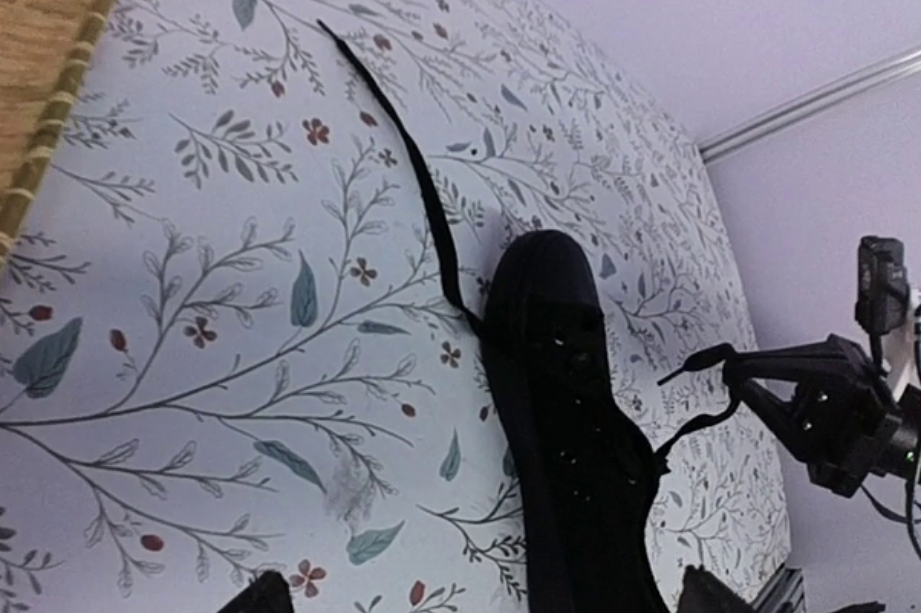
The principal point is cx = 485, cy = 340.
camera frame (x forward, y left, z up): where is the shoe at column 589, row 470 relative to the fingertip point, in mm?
[159, -52, -13]

